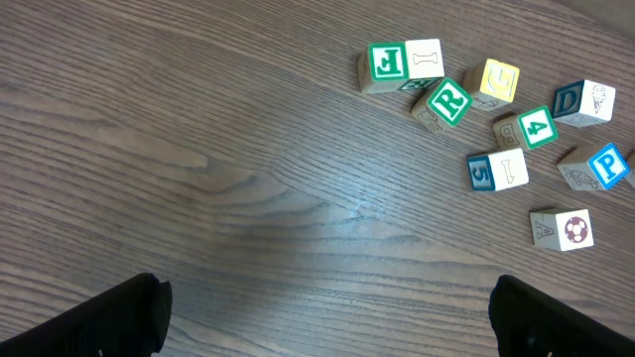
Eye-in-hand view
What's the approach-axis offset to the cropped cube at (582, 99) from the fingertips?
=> ~0.200 m
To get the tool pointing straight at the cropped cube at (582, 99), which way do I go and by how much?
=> right: 0.222 m, up: 0.015 m
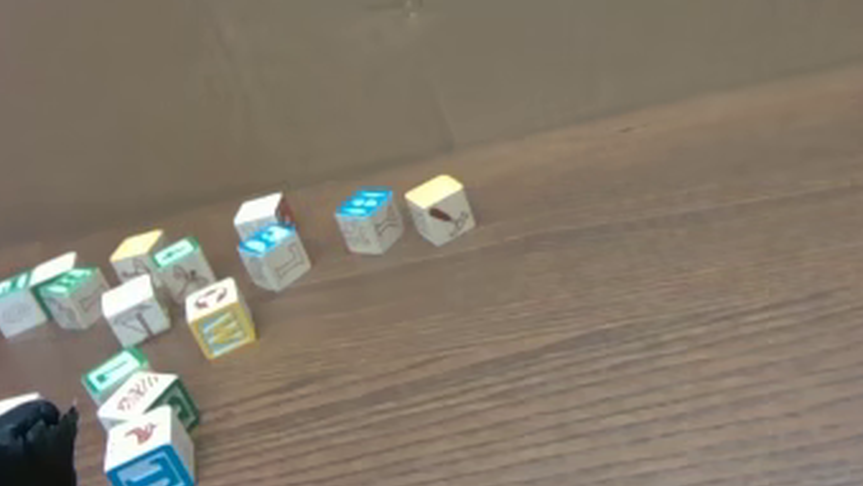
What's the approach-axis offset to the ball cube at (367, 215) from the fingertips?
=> ~0.389 m
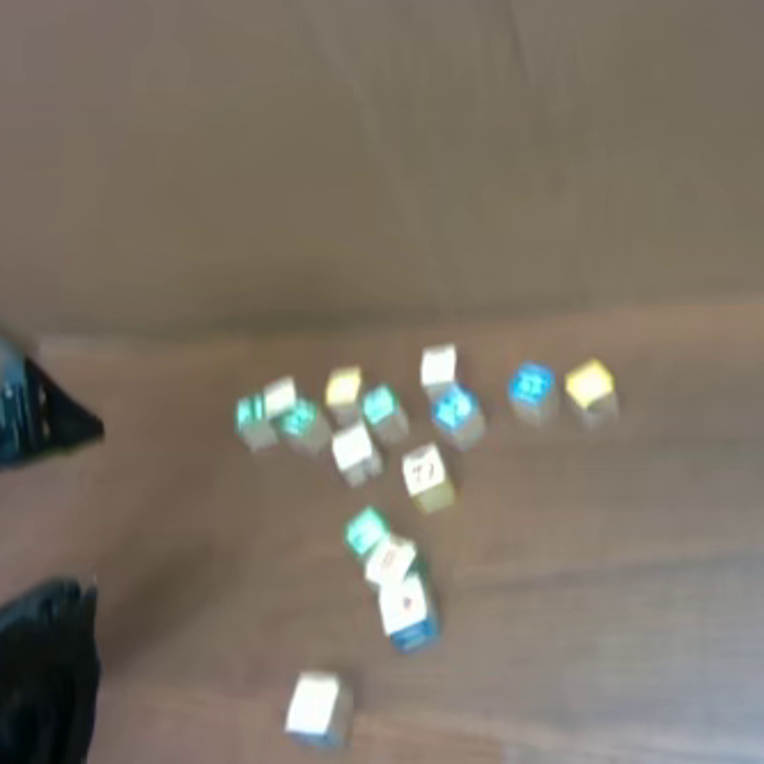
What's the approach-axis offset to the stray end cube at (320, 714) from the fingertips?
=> ~0.259 m
